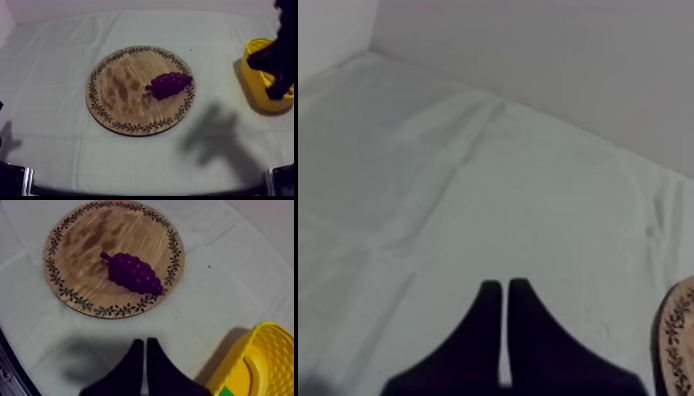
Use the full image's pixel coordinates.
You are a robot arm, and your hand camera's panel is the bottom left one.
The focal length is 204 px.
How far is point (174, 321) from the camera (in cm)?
38.2
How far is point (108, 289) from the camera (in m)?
0.38
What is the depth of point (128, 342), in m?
0.35
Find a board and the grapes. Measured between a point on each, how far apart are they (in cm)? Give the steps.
Board: pixel (76, 246), depth ≈ 39.8 cm
Grapes: pixel (133, 273), depth ≈ 34.7 cm
Difference across the image ≈ 14.4 cm
Depth difference = 39.8 - 34.7 = 5.1 cm
Total distance = √(difference across the image² + depth difference²) = √(14.4² + 5.1²) = 15.3 cm
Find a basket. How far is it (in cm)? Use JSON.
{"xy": [280, 351], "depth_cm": 34.7}
